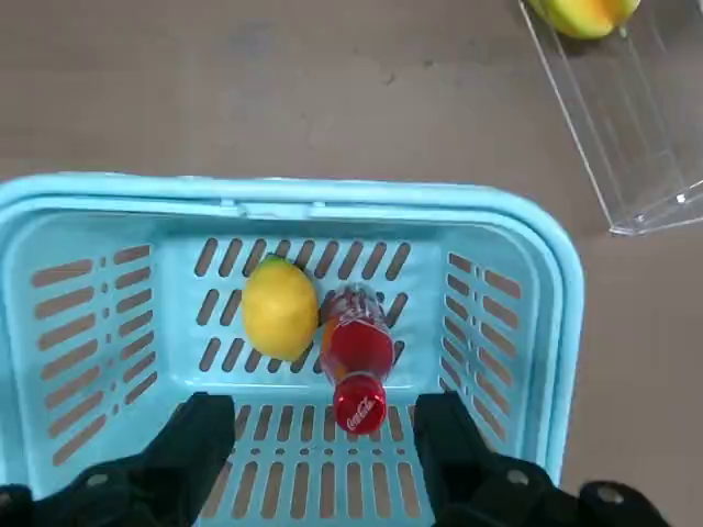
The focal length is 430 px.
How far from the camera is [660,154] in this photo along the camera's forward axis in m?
0.382

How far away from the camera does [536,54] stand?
363 mm

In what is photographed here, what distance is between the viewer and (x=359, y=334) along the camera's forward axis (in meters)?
0.278

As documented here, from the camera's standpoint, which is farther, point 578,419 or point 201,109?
point 578,419

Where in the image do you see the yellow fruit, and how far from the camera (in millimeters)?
[279, 309], 338 millimeters

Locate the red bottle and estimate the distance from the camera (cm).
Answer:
(360,348), 26.5 cm

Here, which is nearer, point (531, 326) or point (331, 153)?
point (531, 326)

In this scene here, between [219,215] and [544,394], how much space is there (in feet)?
0.643

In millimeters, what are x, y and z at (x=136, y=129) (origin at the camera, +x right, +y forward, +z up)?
(-189, 365, 120)

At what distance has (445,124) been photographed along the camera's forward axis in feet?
1.220

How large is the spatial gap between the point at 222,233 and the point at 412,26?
0.242m

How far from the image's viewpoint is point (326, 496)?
294 mm

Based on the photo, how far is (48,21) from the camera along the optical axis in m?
0.347

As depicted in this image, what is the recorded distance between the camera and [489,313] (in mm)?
293

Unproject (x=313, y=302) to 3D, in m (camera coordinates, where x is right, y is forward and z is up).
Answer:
(-0.034, 0.355, -0.029)

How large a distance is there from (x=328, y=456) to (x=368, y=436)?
0.041 meters

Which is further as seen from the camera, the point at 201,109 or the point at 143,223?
the point at 201,109

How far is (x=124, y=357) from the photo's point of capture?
332mm

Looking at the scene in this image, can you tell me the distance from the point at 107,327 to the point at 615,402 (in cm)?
47.1
